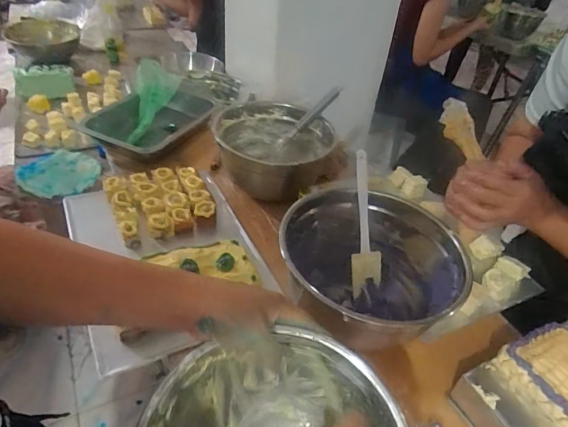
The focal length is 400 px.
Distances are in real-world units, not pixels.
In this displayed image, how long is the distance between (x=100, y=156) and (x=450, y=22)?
1.674 metres

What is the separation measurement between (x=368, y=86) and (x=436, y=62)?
1.207 meters

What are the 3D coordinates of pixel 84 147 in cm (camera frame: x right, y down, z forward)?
(-52.2, -17.3, 105.9)

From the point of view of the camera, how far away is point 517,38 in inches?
73.51

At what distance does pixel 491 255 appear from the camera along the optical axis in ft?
2.278

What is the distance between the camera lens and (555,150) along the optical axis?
2.073 ft

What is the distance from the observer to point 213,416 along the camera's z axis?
1.335ft

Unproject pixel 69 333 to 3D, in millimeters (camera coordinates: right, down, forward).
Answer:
(-685, 384, 1284)

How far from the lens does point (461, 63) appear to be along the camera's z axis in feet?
7.112

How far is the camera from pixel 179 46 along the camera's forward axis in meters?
1.899

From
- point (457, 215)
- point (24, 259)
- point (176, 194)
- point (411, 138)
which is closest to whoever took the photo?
point (24, 259)

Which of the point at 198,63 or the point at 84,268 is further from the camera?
the point at 198,63

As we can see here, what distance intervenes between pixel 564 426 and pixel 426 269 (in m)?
0.228

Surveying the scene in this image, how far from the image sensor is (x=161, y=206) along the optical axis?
0.671 m

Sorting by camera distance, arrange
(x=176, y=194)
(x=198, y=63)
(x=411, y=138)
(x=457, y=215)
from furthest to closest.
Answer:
(x=411, y=138), (x=198, y=63), (x=176, y=194), (x=457, y=215)

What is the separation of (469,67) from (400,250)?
192.5cm

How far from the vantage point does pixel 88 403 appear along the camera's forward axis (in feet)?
3.926

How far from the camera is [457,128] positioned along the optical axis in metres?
0.600

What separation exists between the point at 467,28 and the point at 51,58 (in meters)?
1.752

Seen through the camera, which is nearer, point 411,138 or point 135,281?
point 135,281

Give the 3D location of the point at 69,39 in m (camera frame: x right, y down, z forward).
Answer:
(-0.793, -0.643, 1.499)

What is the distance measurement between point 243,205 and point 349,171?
275mm

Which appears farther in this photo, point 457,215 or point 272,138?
point 272,138
